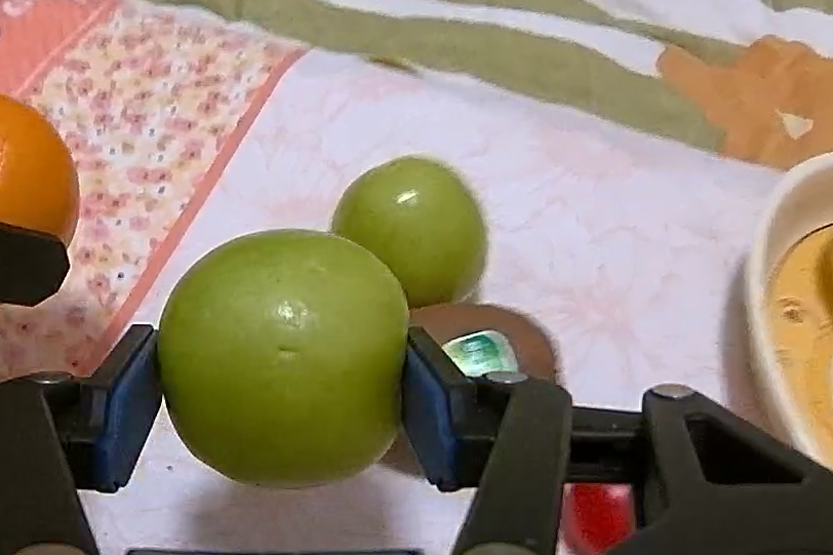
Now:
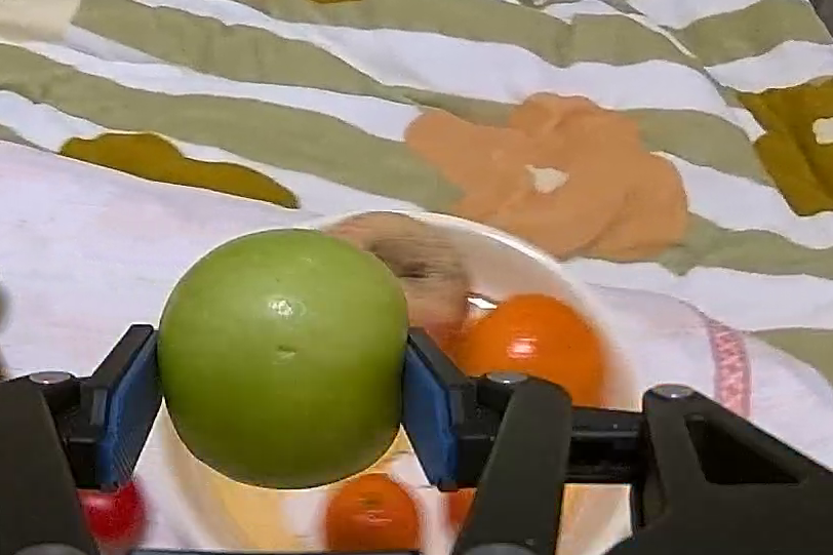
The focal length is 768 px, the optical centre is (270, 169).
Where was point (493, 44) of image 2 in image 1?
out of view
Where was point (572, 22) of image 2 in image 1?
out of view
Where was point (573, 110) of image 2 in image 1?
[797, 55]
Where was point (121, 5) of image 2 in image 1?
out of view
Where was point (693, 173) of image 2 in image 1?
out of view
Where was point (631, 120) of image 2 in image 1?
out of view
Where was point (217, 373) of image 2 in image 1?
moved
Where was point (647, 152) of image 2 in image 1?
out of view
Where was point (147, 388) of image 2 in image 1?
on the gripper
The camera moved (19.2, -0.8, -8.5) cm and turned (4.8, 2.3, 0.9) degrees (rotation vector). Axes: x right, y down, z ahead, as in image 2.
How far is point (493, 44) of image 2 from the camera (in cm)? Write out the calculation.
Match in image 1: out of view, so can't triangulate
Depth by eye: about 79.7 cm
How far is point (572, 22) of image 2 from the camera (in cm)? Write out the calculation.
Match in image 1: out of view, so can't triangulate
Depth by eye: about 81.8 cm
